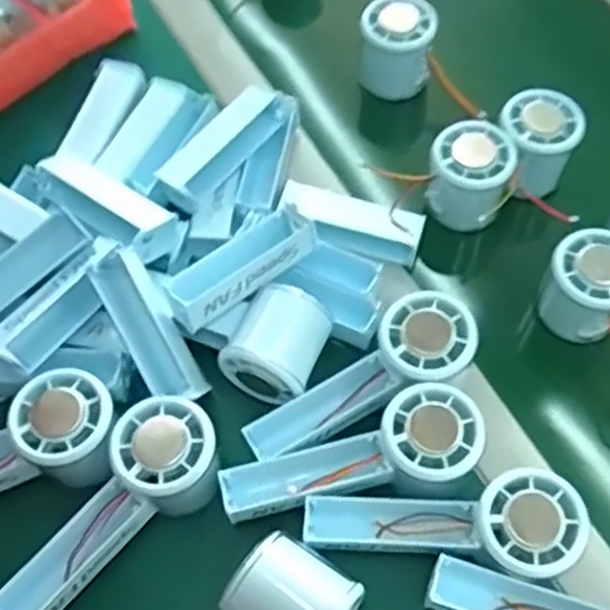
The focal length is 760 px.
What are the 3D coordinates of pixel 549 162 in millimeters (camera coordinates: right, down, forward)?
(179, -104, 550)

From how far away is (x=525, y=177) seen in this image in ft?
1.807

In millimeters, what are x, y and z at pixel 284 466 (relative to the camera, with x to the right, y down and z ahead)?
(-12, 94, 436)

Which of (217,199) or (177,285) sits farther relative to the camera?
(217,199)

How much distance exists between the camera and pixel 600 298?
46.3 cm

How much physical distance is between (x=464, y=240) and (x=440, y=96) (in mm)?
136

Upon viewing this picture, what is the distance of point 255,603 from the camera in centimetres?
38.5

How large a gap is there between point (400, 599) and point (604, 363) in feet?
2.564

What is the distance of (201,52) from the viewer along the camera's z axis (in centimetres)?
95.0

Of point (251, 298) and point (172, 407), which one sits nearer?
point (172, 407)

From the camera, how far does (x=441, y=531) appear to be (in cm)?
42.2

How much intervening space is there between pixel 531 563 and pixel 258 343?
0.658 ft

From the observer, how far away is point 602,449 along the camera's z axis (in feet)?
3.611

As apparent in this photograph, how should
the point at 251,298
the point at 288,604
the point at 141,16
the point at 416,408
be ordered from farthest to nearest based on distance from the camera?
the point at 141,16, the point at 251,298, the point at 416,408, the point at 288,604

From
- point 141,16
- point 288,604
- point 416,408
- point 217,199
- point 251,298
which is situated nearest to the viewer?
point 288,604

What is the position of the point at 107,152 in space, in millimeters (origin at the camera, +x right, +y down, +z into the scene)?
(-145, -112, 571)

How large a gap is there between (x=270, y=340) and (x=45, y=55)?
0.322 m

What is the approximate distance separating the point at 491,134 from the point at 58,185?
308mm

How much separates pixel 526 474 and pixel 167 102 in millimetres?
381

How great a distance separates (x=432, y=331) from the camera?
447 mm

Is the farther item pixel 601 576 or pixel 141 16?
pixel 141 16

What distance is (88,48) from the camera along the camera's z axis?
64.5 centimetres

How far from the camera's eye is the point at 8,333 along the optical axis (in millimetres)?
462
